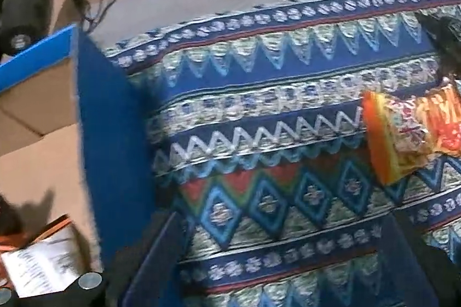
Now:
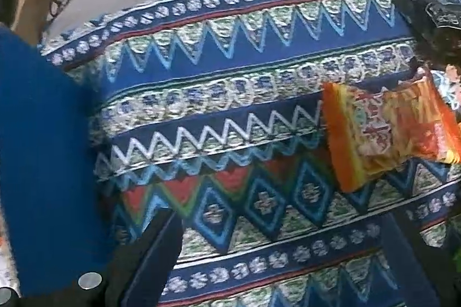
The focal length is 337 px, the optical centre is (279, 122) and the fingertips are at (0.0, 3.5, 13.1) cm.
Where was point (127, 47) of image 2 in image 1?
[186, 56]
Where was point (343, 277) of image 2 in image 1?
[382, 263]
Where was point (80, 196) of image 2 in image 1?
[140, 189]
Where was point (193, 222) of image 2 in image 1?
[249, 212]
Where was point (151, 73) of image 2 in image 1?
[209, 80]
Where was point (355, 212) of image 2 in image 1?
[391, 204]
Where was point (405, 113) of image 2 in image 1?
[434, 114]
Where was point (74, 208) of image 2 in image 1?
[138, 197]
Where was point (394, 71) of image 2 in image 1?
[422, 82]
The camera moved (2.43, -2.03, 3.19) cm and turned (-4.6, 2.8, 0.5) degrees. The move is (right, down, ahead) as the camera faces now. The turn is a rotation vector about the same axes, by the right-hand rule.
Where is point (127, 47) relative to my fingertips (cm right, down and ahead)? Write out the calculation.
Same point in image 1: (186, 56)
Lens distortion: too large to triangulate
Depth by eye ≈ 24.5 cm
Right of the camera ≈ -12.1 cm
Down from the camera ≈ -6.0 cm
From the fingertips = (right, down, depth) − fingertips = (-12.1, -6.0, 24.5) − (0.0, 3.5, 13.1) = (-12.1, -9.5, 11.4) cm
Would closing now pinch that exact spot? no
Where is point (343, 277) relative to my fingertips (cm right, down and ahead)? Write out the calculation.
Same point in image 1: (382, 263)
Lens distortion: significant, but it mostly cancels in the depth
Without the rotation = (382, 263) rotated by (4.6, -2.8, -0.5) degrees = (363, 230)
Shift in y = 230 − 277 = -47 px
Pixels from centre = 230 − 122 = 108 px
Depth = (focal length × move down − pixels from centre × move ahead) ÷ shift = (337 × (-2.03) − 108 × 3.19) ÷ (-47) = (-684.11 − 344.52) ÷ (-47) = -1028.63 ÷ (-47) = 21.9 cm
Right of the camera ≈ 4.5 cm
Down from the camera ≈ 11.0 cm
From the fingertips = (right, down, depth) − fingertips = (4.5, 11.0, 21.9) − (0.0, 3.5, 13.1) = (4.5, 7.5, 8.8) cm
Would closing now pinch that exact spot? no
